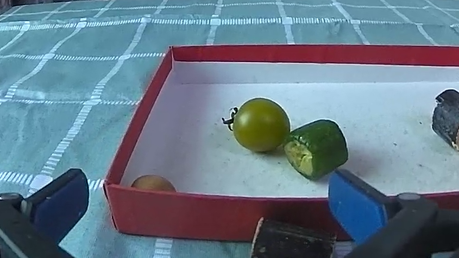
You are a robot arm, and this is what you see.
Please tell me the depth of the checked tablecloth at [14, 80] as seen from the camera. around 15.0 inches
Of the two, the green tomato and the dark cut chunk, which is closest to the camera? the dark cut chunk
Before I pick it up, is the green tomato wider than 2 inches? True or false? false
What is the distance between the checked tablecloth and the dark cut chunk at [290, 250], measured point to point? around 13.2 inches
